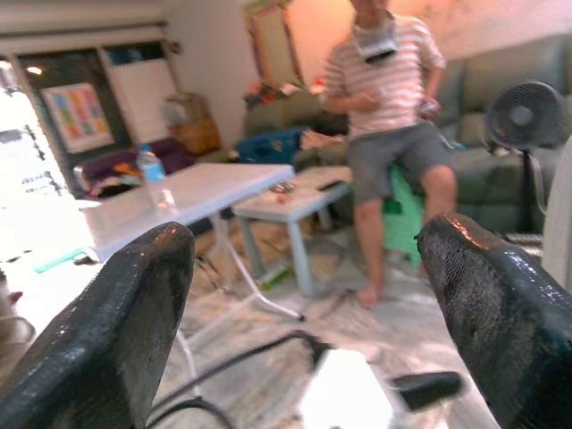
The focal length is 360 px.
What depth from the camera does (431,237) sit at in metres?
0.096

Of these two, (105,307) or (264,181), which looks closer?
(105,307)

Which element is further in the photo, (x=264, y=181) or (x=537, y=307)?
(x=264, y=181)

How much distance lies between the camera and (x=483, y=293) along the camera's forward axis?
7.2 centimetres

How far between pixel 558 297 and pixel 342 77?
4.708ft

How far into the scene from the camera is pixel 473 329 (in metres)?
0.077

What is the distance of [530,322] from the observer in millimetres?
61

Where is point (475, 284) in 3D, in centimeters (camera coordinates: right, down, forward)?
(3.9, 1.5, 7.5)

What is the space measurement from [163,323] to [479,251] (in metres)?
0.069

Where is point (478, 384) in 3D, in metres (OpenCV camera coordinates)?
(0.041, 0.037, 0.077)

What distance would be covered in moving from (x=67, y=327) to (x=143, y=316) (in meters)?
0.013

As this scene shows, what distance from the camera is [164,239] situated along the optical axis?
0.270 feet

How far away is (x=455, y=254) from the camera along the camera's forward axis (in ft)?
0.272

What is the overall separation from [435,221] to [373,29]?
1309 mm

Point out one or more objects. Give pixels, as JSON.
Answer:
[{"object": "water bottle", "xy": [152, 173]}, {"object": "white folding counter", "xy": [188, 200]}, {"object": "fan", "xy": [527, 116]}]

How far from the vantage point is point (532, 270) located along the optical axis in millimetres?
66

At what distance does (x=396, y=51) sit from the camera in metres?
1.244
